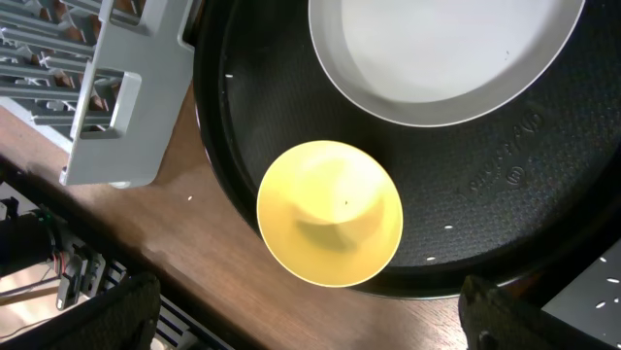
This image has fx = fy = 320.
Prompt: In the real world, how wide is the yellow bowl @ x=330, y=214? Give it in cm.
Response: 12.1 cm

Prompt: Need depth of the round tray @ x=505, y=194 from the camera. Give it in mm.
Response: 252 mm

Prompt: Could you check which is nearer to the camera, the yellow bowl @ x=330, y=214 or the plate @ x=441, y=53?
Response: the plate

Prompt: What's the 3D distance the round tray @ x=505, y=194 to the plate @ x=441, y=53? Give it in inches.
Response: 4.9 in

